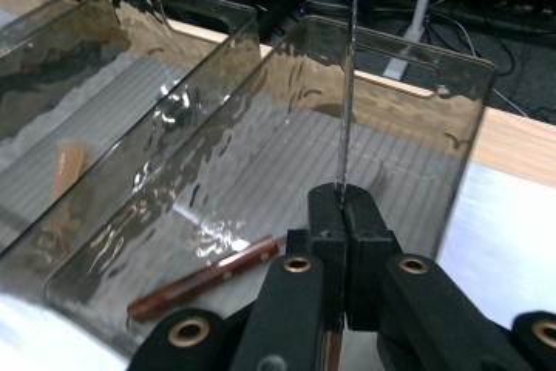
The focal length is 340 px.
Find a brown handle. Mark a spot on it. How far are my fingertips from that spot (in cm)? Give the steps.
Where the fingertips would meet: at (329, 205), depth ~ 11.2 cm
Brown handle: at (207, 279), depth ~ 21.2 cm
Forward = object depth - fingertip depth = 21.2 - 11.2 = 10.0 cm
Right of the fingertips ~ -6.9 cm
Down from the fingertips ~ 5.3 cm
Distance = sqrt(forward**2 + right**2 + down**2) = sqrt(10.0**2 + (-6.9)**2 + 5.3**2) = 13.3 cm
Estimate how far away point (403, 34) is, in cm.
153.8
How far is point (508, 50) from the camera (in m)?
1.482
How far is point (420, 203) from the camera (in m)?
0.257
